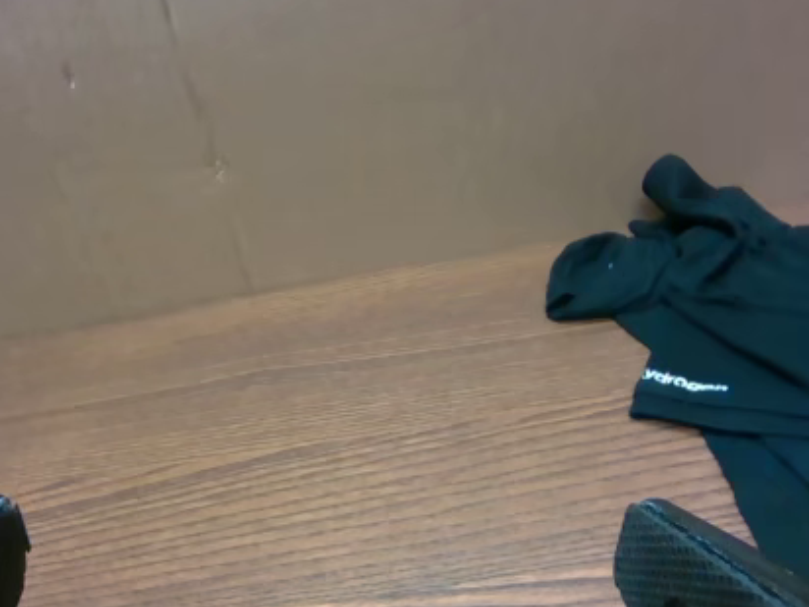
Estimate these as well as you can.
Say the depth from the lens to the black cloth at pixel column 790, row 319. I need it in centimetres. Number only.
37.9

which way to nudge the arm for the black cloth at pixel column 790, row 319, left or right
right

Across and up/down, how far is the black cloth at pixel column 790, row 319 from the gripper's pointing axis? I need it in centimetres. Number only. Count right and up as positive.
[28.1, -9.8]

